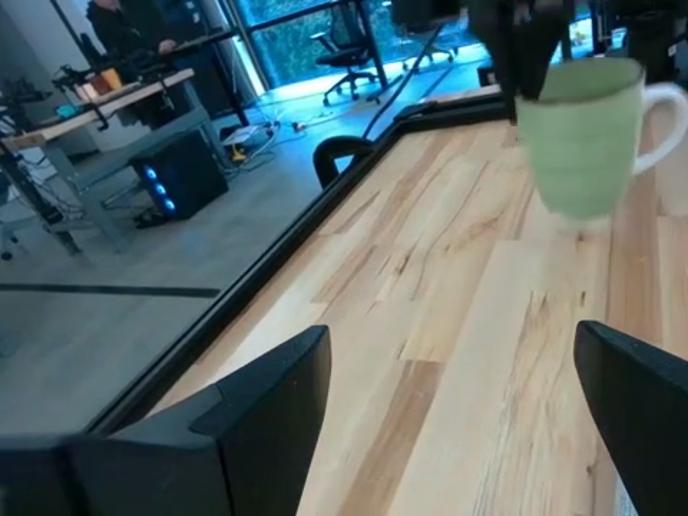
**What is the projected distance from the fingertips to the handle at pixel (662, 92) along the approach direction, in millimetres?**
245 millimetres.

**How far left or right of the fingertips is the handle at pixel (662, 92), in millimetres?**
Right 166 millimetres.

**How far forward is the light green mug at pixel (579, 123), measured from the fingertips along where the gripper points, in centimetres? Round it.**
22 centimetres.

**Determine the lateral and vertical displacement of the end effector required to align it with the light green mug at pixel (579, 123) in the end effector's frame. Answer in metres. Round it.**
Right 0.10 metres, up 0.04 metres.

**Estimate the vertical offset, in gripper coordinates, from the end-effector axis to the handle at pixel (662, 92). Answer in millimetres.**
Up 58 millimetres.

